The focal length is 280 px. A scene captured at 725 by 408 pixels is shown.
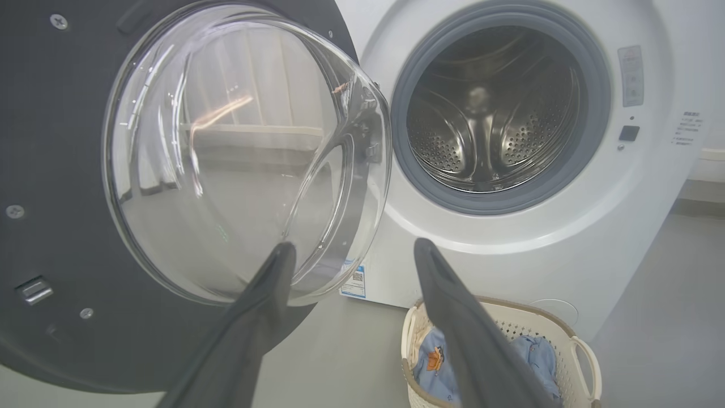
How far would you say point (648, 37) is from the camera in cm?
33.5

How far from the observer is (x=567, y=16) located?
0.35 metres

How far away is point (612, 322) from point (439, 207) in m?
0.53

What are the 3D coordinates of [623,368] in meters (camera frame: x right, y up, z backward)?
(0.536, -0.305, -0.547)

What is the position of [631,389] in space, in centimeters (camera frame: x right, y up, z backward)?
(52.1, -32.8, -51.1)

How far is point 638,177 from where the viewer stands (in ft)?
1.34

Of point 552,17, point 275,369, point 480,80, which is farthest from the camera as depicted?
point 480,80

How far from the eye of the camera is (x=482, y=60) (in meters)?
0.65

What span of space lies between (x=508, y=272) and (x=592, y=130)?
0.28 meters

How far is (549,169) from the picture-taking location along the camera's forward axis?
0.46 meters

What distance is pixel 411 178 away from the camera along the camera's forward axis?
53.2 centimetres

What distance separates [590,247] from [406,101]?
40.8 cm

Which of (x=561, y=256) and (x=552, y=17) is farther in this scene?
(x=561, y=256)

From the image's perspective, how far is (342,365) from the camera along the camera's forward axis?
1.922 ft

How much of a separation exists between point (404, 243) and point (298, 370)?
34.4cm

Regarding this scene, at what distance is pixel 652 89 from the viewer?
14.22 inches

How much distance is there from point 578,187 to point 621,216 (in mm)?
78

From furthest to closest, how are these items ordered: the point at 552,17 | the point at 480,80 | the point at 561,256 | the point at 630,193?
the point at 480,80 > the point at 561,256 > the point at 630,193 > the point at 552,17

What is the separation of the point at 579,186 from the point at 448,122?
40.7 centimetres

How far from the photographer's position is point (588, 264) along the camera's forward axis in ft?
1.61

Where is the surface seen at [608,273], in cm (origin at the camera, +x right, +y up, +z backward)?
(44.4, -9.7, -49.0)

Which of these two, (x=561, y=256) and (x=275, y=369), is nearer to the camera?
(x=561, y=256)

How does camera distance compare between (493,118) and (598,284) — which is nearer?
(598,284)
